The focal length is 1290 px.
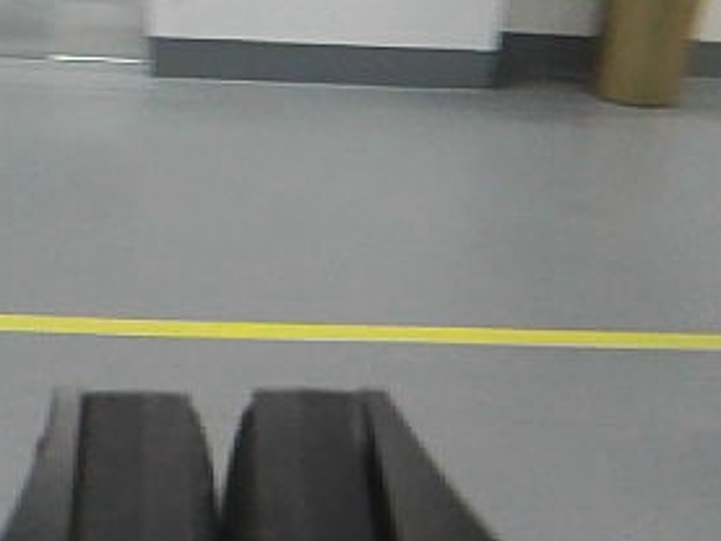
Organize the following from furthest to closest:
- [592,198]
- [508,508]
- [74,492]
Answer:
[592,198], [508,508], [74,492]

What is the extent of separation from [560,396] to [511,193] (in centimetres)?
82.0

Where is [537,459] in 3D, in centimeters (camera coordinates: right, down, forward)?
(23.9, 25.6, 185.1)

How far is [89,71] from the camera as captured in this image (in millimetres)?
3232

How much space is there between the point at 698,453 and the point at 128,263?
3.183ft

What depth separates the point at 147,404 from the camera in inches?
4.62

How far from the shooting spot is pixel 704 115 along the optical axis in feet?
11.080

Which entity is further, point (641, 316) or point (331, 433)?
point (641, 316)

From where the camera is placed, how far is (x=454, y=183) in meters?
2.787

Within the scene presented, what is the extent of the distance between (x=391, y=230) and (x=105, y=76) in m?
1.080

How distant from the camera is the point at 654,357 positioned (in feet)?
7.077

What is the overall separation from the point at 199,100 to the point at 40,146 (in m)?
0.519

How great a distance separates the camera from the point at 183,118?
299.4 cm

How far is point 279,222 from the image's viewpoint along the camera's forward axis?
2.488 m

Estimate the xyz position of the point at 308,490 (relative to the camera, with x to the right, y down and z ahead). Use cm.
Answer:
(-0.4, 1.8, 11.1)

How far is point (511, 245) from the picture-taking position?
2502mm

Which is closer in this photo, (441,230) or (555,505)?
(555,505)

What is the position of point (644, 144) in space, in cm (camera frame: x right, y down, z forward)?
(66.8, -30.2, 314.0)

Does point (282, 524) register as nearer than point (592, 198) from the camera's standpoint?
Yes

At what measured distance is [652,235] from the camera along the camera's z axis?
103.36 inches

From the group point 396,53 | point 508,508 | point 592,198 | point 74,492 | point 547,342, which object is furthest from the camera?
point 396,53

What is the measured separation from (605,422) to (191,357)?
2.009ft

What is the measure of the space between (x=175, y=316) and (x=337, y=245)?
1.386 ft
